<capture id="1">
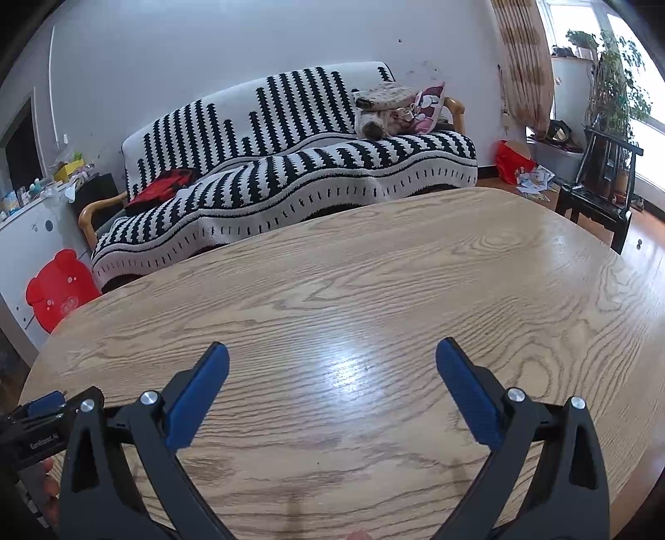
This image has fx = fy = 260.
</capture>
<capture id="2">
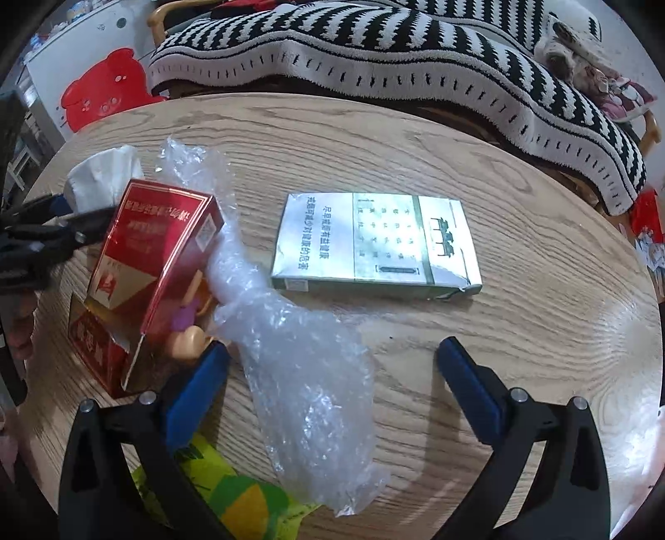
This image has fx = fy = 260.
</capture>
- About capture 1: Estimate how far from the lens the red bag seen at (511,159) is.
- Estimated at 1538 millimetres.
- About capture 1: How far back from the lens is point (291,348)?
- Estimated at 228 millimetres.
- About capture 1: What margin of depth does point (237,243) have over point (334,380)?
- Approximately 248 millimetres.
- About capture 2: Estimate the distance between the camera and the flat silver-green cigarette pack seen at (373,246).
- I'd estimate 122 millimetres.
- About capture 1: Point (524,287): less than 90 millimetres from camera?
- No.
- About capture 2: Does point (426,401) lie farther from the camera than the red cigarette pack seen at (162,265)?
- Yes.
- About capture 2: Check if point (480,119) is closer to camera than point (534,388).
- No.
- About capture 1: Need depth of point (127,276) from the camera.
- 759 millimetres, roughly.
